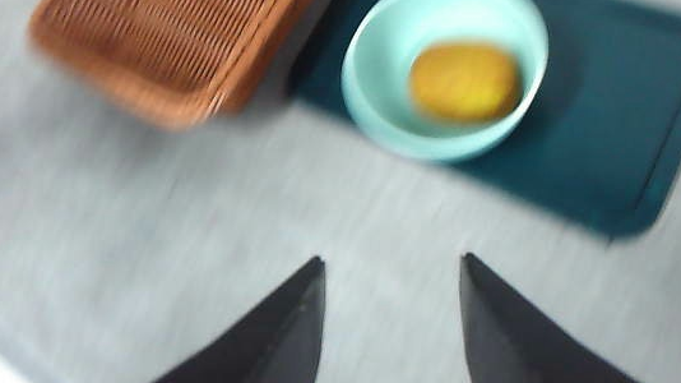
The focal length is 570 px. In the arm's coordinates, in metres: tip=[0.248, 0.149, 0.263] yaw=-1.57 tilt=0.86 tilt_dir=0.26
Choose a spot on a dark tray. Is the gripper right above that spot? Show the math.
Dark tray: at (597, 150)
Spot straight below the gripper: (506, 365)
Gap right in the picture ≈ 0.066 m
Gap up in the picture ≈ 0.124 m
Picture right, in the arm's axes = (cos(yaw), sin(yaw)) = (cos(-1.57), sin(-1.57)) = (0.001, -1.000)
Picture up, in the arm's axes = (-sin(yaw), cos(yaw)) = (1.000, 0.001)
Move = gap right × picture right + gap up × picture up = 0.066 × (0.001, -1.000) + 0.124 × (1.000, 0.001) = (0.124, -0.066) m
Goal = tip + move = (0.248, 0.149) + (0.124, -0.066) = (0.372, 0.083) m
Distance to move = √(0.124² + (-0.066)²) = 0.140 m
Lined up (within 0.02 m)? 0.140 ≥ 0.02, so no
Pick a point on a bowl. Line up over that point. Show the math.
Bowl: at (446, 4)
Spot straight below the gripper: (506, 365)
Gap right in the picture ≈ -0.016 m
Gap up in the picture ≈ 0.217 m
Picture right, in the arm's axes = (cos(yaw), sin(yaw)) = (cos(-1.57), sin(-1.57)) = (0.001, -1.000)
Picture up, in the arm's axes = (-sin(yaw), cos(yaw)) = (1.000, 0.001)
Move = gap right × picture right + gap up × picture up = -0.016 × (0.001, -1.000) + 0.217 × (1.000, 0.001) = (0.217, 0.016) m
Goal = tip + move = (0.248, 0.149) + (0.217, 0.016) = (0.465, 0.165) m
Distance to move = √(0.217² + 0.016²) = 0.218 m
Lined up already (within 0.02 m)? 0.218 ≥ 0.02, so no
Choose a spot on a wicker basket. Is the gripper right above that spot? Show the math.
Wicker basket: at (157, 13)
Spot straight below the gripper: (506, 365)
Gap right in the picture ≈ -0.259 m
Gap up in the picture ≈ 0.268 m
Picture right, in the arm's axes = (cos(yaw), sin(yaw)) = (cos(-1.57), sin(-1.57)) = (0.001, -1.000)
Picture up, in the arm's axes = (-sin(yaw), cos(yaw)) = (1.000, 0.001)
Move = gap right × picture right + gap up × picture up = -0.259 × (0.001, -1.000) + 0.268 × (1.000, 0.001) = (0.268, 0.259) m
Goal = tip + move = (0.248, 0.149) + (0.268, 0.259) = (0.516, 0.408) m
Distance to move = √(0.268² + 0.259²) = 0.373 m
Lined up (within 0.02 m)? 0.373 ≥ 0.02, so no
